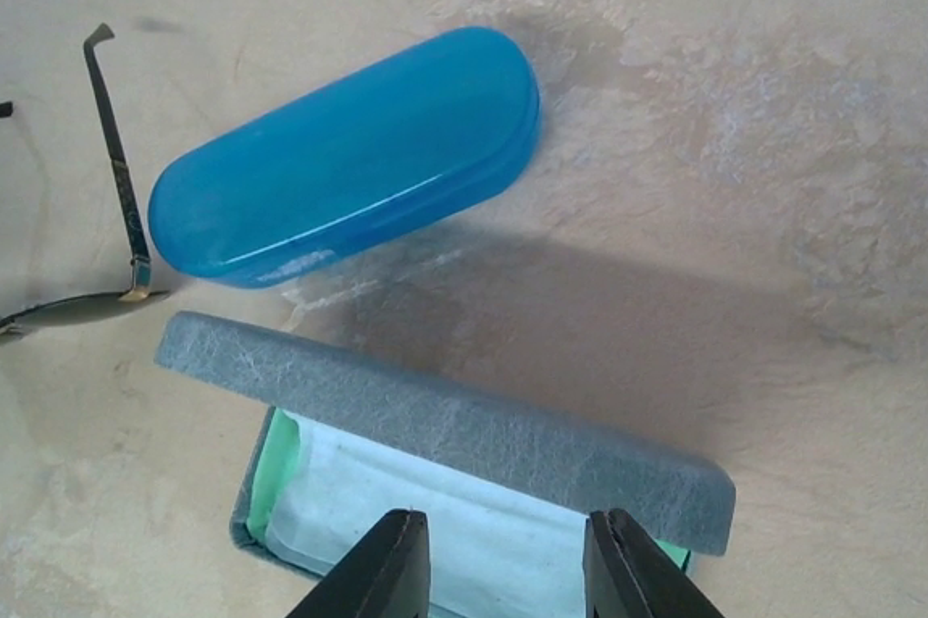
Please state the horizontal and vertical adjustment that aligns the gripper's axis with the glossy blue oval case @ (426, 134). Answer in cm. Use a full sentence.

The alignment correction needed for the glossy blue oval case @ (426, 134) in the tool frame is 3.0 cm to the left and 3.5 cm up.

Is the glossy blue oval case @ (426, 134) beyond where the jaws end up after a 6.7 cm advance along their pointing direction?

yes

